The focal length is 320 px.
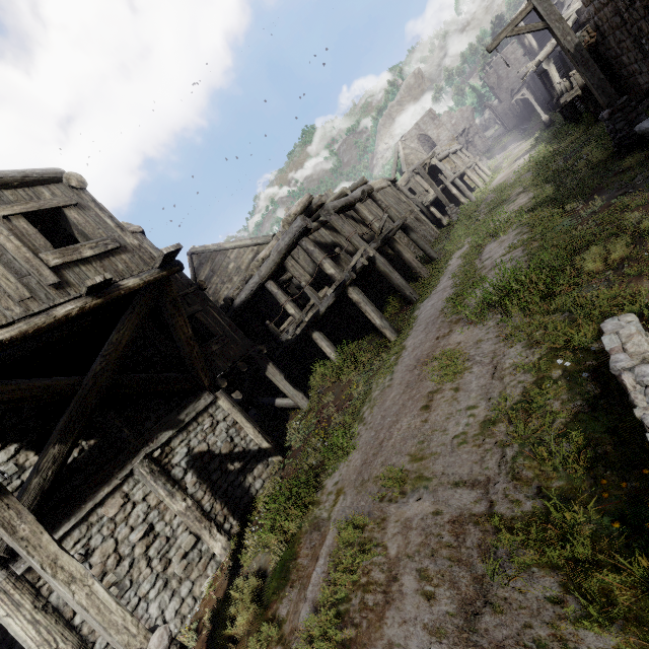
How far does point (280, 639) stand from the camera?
12.9 ft

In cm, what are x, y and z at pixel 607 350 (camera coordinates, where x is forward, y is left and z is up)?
(278, -243, -22)

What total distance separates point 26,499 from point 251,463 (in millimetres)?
4425

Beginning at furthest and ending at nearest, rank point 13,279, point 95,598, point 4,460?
point 4,460 > point 13,279 > point 95,598

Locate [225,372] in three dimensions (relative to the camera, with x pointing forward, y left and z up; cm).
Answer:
(955, 291, -142)

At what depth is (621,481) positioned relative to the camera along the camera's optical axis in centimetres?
274

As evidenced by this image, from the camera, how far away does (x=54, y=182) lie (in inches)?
269

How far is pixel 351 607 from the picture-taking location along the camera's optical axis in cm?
359

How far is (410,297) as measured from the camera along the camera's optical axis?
39.1 feet

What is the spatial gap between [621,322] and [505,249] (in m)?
6.20

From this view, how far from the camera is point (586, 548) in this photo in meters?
2.45

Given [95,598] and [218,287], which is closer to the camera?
[95,598]

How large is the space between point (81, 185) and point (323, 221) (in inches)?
402

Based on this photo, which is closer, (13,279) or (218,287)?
(13,279)

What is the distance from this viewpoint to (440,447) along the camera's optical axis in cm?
452

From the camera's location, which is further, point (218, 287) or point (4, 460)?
point (218, 287)

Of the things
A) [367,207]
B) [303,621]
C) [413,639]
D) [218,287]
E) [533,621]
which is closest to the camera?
[533,621]

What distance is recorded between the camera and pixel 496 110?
5928 cm

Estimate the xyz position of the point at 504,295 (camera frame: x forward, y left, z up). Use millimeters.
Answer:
(6027, -3343, 537)

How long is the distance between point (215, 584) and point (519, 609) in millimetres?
6176

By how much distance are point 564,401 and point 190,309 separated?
9289mm

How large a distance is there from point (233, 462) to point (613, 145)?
44.6 feet

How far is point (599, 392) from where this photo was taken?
3.62 m
